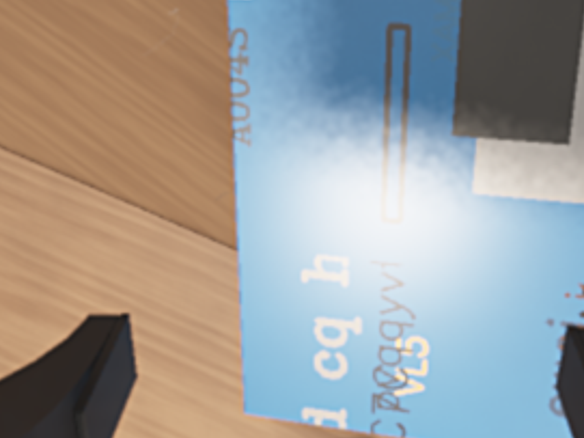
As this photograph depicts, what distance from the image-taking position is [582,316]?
20.5 centimetres

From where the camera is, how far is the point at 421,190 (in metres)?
0.207

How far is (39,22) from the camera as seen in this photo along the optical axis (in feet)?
1.032

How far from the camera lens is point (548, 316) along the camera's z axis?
0.208 metres

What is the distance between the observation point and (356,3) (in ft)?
0.645

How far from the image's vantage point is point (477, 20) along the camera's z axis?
0.189 metres

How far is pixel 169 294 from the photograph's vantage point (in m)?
0.337

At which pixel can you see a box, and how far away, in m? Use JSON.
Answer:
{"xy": [429, 149], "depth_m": 0.203}
